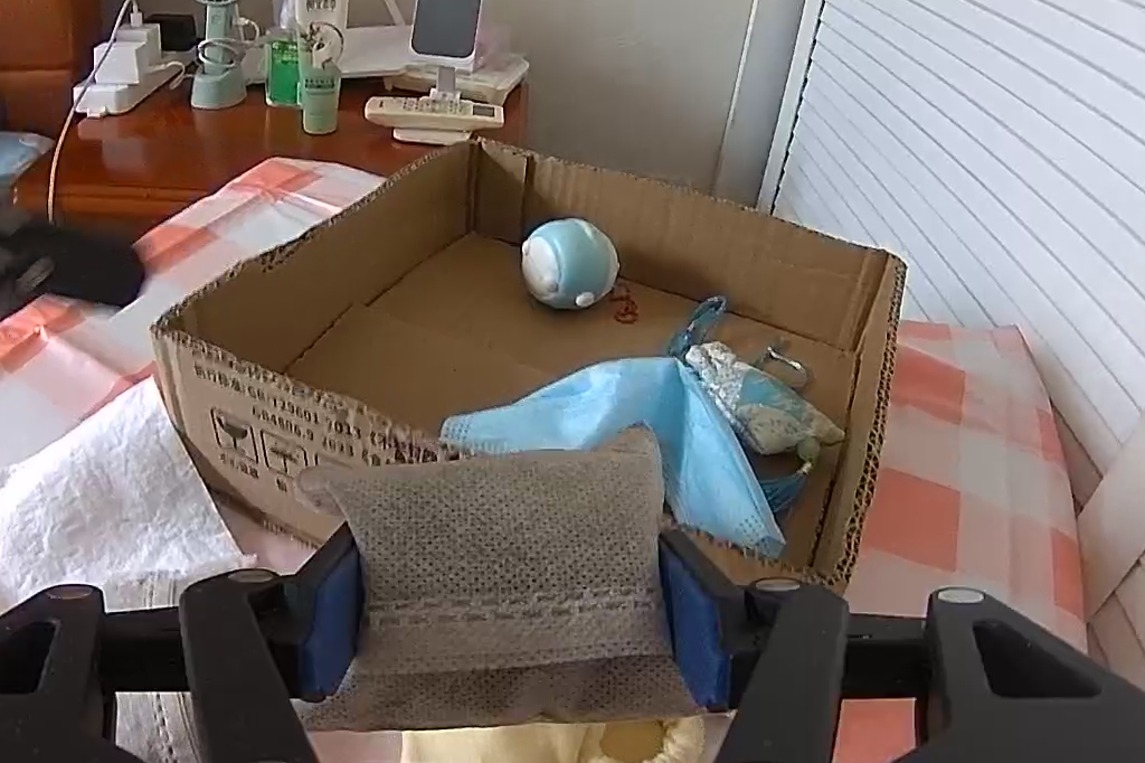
A gripper closing on the pale blue round toy needs an opening of about 5 cm.
Checking the grey fabric pouch against the pale blue round toy, the one with less depth is the grey fabric pouch.
For the pink-and-white checked cloth versus the white towel, the deeper object is the pink-and-white checked cloth.
